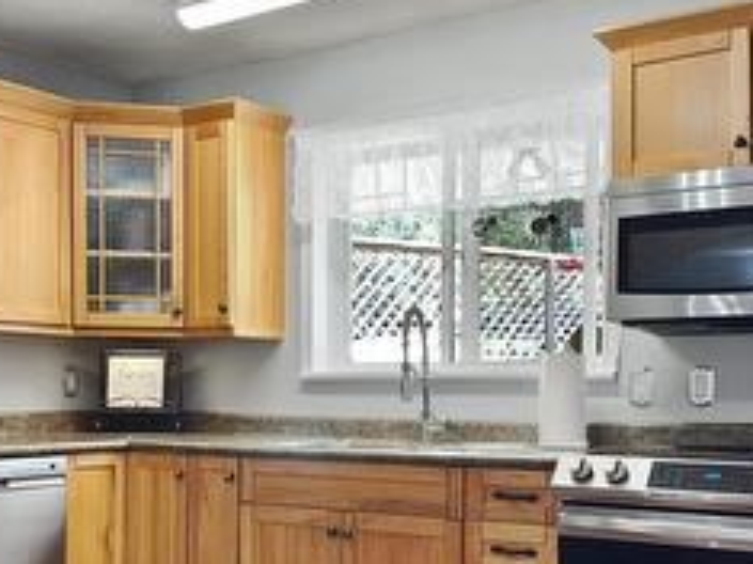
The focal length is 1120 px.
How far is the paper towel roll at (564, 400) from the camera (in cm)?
357.6
